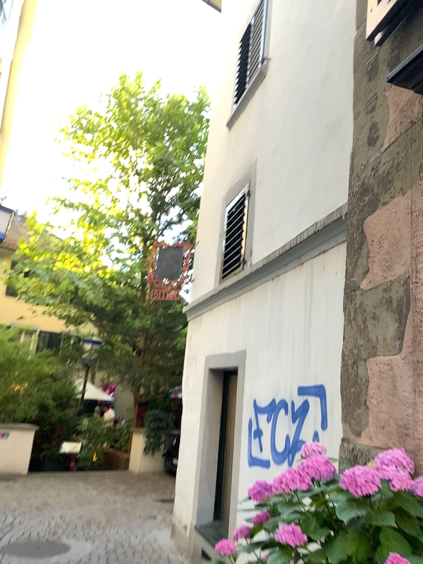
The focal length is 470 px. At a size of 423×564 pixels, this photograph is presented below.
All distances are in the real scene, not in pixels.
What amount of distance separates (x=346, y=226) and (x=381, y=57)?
824 millimetres

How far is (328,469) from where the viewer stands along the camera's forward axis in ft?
5.21

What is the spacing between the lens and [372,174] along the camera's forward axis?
2.21 metres

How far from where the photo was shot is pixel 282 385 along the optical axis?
3.52 metres

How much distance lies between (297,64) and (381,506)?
3.88 m

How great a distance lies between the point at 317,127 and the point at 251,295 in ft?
5.30

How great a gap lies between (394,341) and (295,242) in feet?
5.60

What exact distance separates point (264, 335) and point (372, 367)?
2.12 meters

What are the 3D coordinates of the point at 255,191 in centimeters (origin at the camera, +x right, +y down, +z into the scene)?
(47, -88, 493)

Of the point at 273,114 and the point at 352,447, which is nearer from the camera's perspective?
the point at 352,447

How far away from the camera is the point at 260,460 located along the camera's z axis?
3686 mm

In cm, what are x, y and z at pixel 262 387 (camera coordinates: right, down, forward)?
(42, 92, 388)

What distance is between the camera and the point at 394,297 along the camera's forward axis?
1.87 meters

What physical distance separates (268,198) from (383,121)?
7.51 feet

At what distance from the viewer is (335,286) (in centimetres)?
302

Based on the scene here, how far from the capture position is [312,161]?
11.8 ft

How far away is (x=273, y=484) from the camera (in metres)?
1.49

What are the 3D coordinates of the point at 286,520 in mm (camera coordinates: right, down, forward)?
(236, 759, 1467)

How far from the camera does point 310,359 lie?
3.15 metres
